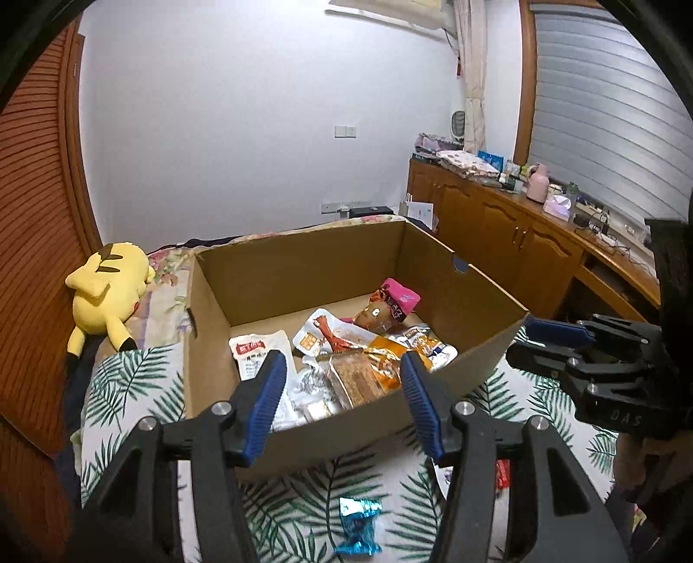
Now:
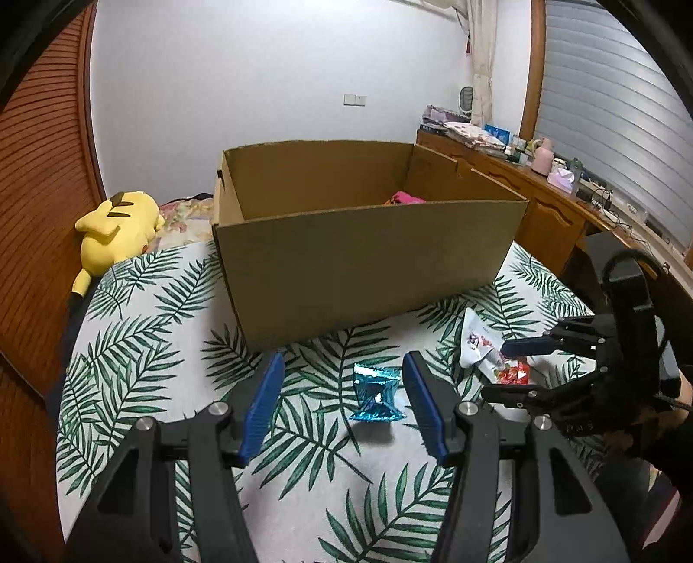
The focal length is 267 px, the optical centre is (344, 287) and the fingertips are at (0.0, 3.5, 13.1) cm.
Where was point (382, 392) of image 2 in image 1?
[363, 529]
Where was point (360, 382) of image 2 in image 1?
[345, 514]
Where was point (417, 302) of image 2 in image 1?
[406, 421]
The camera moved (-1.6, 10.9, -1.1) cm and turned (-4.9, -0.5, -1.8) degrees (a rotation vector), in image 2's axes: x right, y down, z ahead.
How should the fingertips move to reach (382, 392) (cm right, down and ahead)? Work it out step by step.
Same point in image 1: (363, 529)
Lens distortion: too large to triangulate
Depth by eye ≈ 17.4 cm
Right of the camera ≈ 2.6 cm
Down from the camera ≈ 7.3 cm
From the fingertips = (right, down, depth) − fingertips = (2.6, 7.3, 17.4) − (0.0, 3.5, 13.1) = (2.6, 3.8, 4.3) cm
Between the fingers? no
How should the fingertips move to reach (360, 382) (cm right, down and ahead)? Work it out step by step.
Same point in image 1: (345, 514)
Lens distortion: too large to triangulate
Depth by eye ≈ 19.4 cm
Right of the camera ≈ 1.2 cm
Down from the camera ≈ 7.2 cm
From the fingertips = (right, down, depth) − fingertips = (1.2, 7.2, 19.4) − (0.0, 3.5, 13.1) = (1.2, 3.7, 6.3) cm
Between the fingers? no
